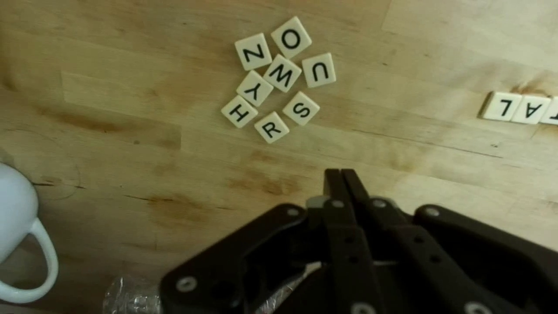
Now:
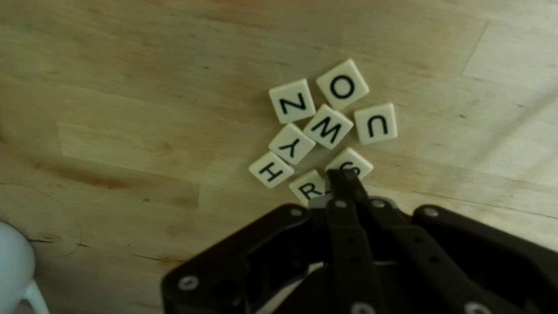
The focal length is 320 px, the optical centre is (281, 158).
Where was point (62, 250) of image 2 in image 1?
[62, 193]
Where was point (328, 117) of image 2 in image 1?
[282, 65]
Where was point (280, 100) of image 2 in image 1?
[244, 50]
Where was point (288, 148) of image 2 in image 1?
[252, 91]
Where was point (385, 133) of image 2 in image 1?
[326, 78]
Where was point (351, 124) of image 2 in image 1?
[300, 70]
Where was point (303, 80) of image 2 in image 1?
[261, 34]
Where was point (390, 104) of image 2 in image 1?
[329, 54]
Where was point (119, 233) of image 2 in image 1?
[112, 175]
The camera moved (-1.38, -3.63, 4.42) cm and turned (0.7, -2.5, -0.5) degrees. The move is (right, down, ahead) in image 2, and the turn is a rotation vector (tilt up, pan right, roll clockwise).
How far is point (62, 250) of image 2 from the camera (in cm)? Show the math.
In image 1: (62, 193)
Lens distortion: small
Without the rotation = (62, 193) rotated by (-0.7, 2.5, 0.5) degrees = (81, 194)
Parallax in y = 194 - 250 = -56 px
Pixels from centre = 194 - 158 = 36 px
Depth = (focal length * move down - pixels from centre * move ahead) / parallax = (320 * (-3.63) - 36 * 4.42) / (-56) = (-1161.6 - 159.12) / (-56) = -1320.72 / (-56) = 23.6 cm
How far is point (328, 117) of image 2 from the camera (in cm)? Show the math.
In image 1: (282, 65)
Lens distortion: small
Without the rotation = (282, 65) rotated by (-0.7, 2.5, 0.5) degrees = (297, 69)
Parallax in y = 69 - 117 = -48 px
Pixels from centre = 69 - 158 = -89 px
Depth = (focal length * move down - pixels from centre * move ahead) / parallax = (320 * (-3.63) - (-89) * 4.42) / (-48) = (-1161.6 - (-393.38)) / (-48) = -768.22 / (-48) = 16.0 cm
